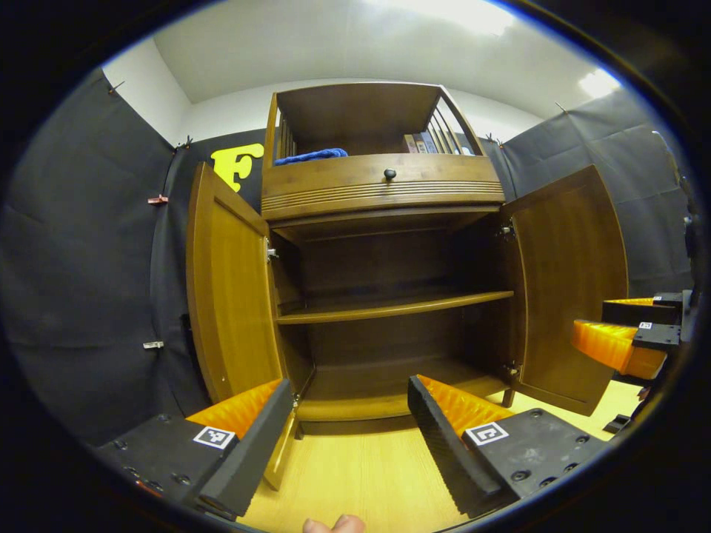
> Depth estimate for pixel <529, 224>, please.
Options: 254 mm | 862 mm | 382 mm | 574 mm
382 mm
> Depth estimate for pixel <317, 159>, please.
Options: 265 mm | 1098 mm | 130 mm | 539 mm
539 mm
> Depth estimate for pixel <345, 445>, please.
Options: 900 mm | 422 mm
422 mm
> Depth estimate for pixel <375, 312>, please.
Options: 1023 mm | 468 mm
468 mm
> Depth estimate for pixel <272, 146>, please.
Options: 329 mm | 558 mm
558 mm
